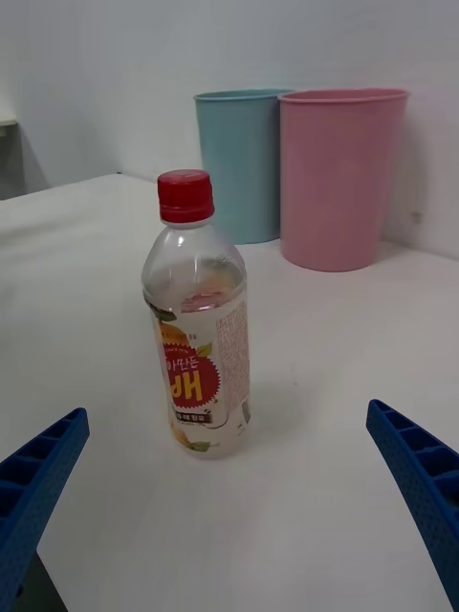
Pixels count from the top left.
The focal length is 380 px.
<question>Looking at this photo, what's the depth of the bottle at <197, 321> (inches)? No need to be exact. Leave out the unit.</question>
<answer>9</answer>
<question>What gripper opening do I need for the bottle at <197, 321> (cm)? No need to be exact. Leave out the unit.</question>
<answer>6</answer>
